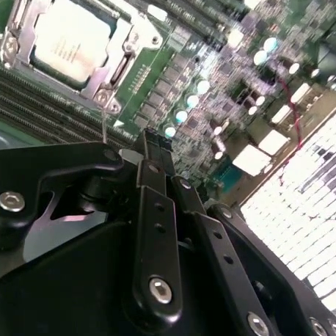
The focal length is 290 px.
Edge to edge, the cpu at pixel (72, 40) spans 4.5 centimetres.
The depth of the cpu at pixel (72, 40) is 18.8 centimetres.
